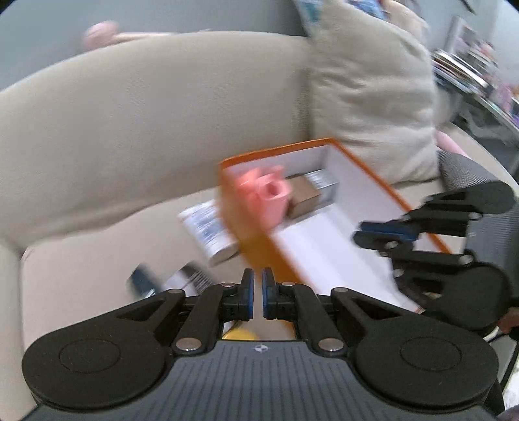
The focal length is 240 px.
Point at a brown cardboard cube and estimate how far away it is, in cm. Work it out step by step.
Pixel: (305, 195)
Opposite edges: (303, 175), (303, 214)
Apparent span = 214 − 175 = 39 px
Physical span ≈ 6.6 cm
Distance = focal length × physical span ÷ apparent span = 240 × 6.6 ÷ 39 = 40.6 cm
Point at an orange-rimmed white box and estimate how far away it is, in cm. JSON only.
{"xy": [312, 250], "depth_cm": 36.9}
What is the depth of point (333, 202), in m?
0.427
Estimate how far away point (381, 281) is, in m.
0.343
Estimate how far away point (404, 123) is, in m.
0.446
